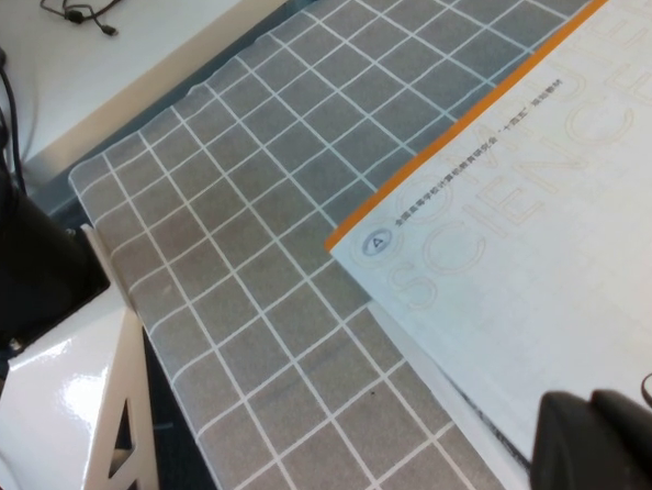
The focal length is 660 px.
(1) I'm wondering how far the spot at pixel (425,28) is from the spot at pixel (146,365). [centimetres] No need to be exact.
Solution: About 36 cm
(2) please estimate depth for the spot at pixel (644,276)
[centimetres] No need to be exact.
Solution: About 23 cm
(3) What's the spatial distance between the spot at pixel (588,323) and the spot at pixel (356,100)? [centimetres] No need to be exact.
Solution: About 36 cm
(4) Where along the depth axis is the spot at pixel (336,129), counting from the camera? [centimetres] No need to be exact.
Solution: About 54 cm
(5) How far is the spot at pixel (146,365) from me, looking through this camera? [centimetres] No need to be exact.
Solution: About 51 cm
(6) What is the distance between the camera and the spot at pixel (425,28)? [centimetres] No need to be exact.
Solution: About 57 cm
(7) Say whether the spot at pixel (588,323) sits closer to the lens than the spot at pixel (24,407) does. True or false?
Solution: True
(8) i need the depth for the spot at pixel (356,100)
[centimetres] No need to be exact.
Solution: About 55 cm
